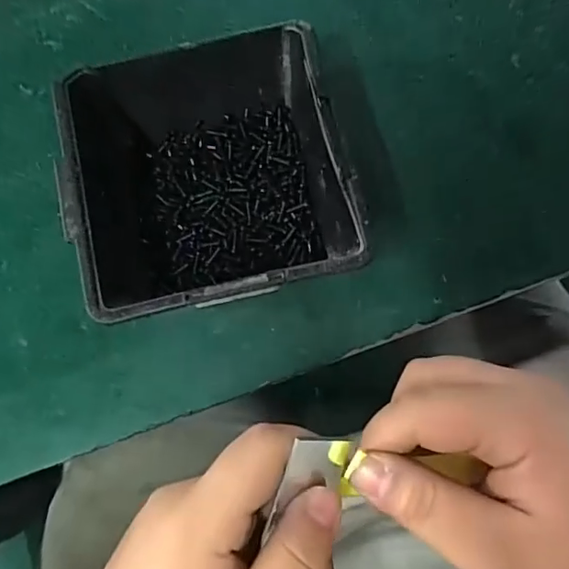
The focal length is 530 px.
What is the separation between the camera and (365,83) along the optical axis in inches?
11.71

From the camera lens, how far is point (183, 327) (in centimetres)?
26.6

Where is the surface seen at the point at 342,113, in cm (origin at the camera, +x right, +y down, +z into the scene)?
(3.2, -9.5, 29.2)

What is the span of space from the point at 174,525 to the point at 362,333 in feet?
0.43

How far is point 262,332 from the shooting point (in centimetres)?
26.6

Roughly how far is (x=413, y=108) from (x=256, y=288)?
6.04 inches

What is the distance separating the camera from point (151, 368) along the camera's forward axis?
266 mm

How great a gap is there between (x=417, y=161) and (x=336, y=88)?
0.06 metres

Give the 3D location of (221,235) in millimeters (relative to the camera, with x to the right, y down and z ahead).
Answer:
(-32, -25, 270)

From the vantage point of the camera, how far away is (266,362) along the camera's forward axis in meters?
0.27

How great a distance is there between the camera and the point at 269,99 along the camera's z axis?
279 mm

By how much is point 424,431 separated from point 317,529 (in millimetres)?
50

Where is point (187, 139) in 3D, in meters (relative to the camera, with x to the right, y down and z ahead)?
(-0.051, -0.076, 0.279)

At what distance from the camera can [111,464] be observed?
16.68 inches

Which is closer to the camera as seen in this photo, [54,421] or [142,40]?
[54,421]

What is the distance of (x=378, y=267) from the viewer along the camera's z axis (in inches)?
10.90

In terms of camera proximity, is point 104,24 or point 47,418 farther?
point 104,24

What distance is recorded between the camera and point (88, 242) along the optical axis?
214 millimetres

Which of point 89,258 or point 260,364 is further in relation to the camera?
point 260,364

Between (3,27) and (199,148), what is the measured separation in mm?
145

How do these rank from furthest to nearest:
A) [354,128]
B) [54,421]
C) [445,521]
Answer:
[354,128]
[54,421]
[445,521]

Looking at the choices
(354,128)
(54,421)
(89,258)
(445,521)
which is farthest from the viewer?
(354,128)

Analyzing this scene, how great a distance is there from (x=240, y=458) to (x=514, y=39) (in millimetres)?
275
